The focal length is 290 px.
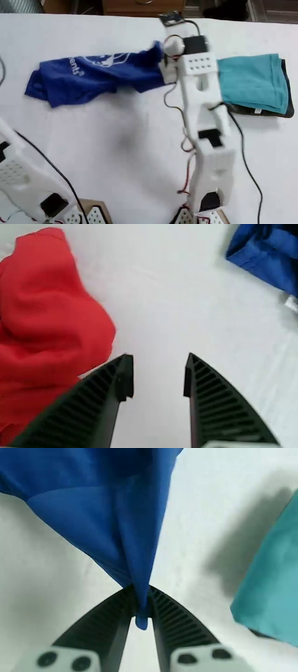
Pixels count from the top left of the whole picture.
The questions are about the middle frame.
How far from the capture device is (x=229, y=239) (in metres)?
0.232

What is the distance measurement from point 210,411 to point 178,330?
0.156 m

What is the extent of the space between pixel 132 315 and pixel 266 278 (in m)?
0.114

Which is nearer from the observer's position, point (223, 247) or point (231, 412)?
point (231, 412)

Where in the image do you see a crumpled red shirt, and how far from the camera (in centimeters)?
[19,330], 21.2 centimeters

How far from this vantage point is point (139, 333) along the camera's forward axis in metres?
0.255

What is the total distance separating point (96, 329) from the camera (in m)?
0.219

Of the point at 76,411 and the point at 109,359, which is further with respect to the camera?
the point at 109,359

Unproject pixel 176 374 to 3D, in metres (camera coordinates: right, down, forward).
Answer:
(0.023, 0.033, 0.254)

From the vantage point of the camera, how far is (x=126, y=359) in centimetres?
13.2

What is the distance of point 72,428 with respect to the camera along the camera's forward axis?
0.090 m

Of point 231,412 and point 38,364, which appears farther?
point 38,364

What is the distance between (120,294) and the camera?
25.4 centimetres

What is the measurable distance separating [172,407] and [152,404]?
0.018 meters

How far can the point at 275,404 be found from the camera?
0.242m

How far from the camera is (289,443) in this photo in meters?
0.245

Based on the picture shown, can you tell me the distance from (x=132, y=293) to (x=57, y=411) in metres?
0.169

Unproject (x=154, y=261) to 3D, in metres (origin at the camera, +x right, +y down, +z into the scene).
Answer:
(0.005, -0.063, 0.245)
